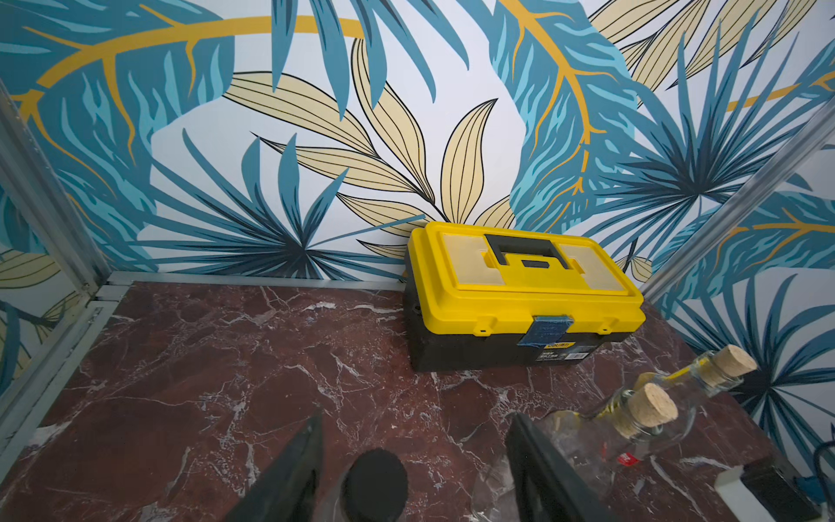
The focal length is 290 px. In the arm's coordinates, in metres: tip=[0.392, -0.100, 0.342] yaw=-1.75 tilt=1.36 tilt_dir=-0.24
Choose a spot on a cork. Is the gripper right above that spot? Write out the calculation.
Cork: at (732, 359)
Where the gripper would land: (381, 483)
Gap right in the image ≈ 0.294 m
Gap up in the image ≈ 0.100 m
Image right, in the arm's axes = (cos(yaw), sin(yaw)) = (cos(-1.75), sin(-1.75)) = (-0.178, -0.984)
Image up, in the arm's axes = (-sin(yaw), cos(yaw)) = (0.984, -0.178)
Move = gap right · image right + gap up · image up = 0.294 · (-0.178, -0.984) + 0.100 · (0.984, -0.178) = (0.046, -0.307) m
Target = tip + move = (0.392, -0.100) + (0.046, -0.307) = (0.438, -0.407) m
Length of the move = √(0.046² + (-0.307)²) = 0.310 m
Lined up (within 0.02 m)? 0.310 ≥ 0.02, so no
